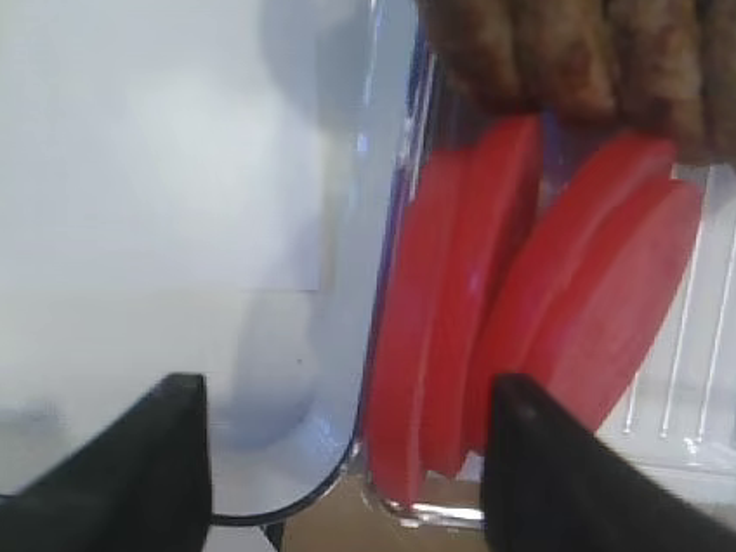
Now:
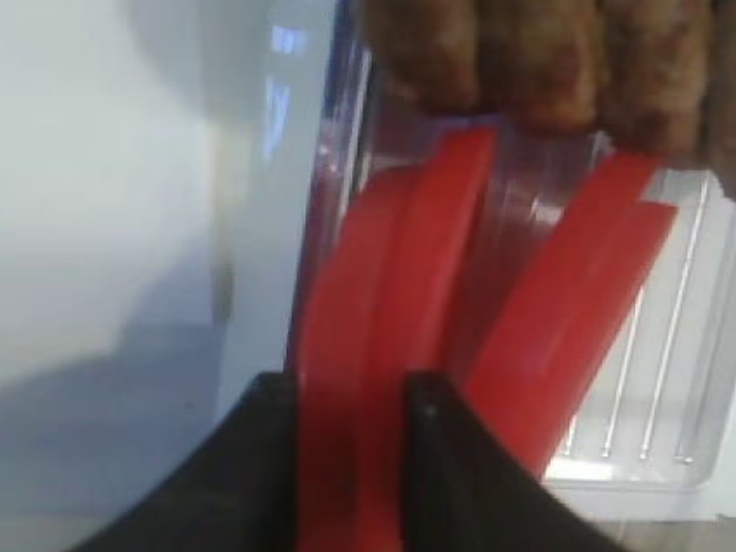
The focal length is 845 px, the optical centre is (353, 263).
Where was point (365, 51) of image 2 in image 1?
[431, 56]
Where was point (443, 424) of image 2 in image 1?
on the gripper
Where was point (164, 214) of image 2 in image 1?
[284, 204]
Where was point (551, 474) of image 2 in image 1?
[611, 444]
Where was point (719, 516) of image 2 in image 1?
out of view
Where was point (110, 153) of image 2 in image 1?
[246, 157]
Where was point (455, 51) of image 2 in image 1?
[493, 46]
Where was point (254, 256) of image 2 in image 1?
[353, 240]
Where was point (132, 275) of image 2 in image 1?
[259, 251]
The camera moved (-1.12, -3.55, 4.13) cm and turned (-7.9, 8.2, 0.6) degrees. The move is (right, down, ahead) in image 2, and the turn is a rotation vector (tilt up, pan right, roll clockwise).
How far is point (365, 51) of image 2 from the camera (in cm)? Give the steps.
Match in image 1: (431, 56)
Lens distortion: small
Without the rotation = (431, 56) rotated by (7.9, -8.2, -0.6) degrees = (308, -72)
Disparity in y = -72 - 51 = -123 px
Pixels from centre = -72 - 263 = -335 px
Depth = (focal length * move down - pixels from centre * move ahead) / disparity = (845 * (-3.55) - (-335) * 4.13) / (-123) = (-2999.75 - (-1383.55)) / (-123) = -1616.2 / (-123) = 13.1 cm
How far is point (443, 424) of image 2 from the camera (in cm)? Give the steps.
Match in image 1: it moves with the camera, so can't triangulate
Depth ≈ 9.9 cm
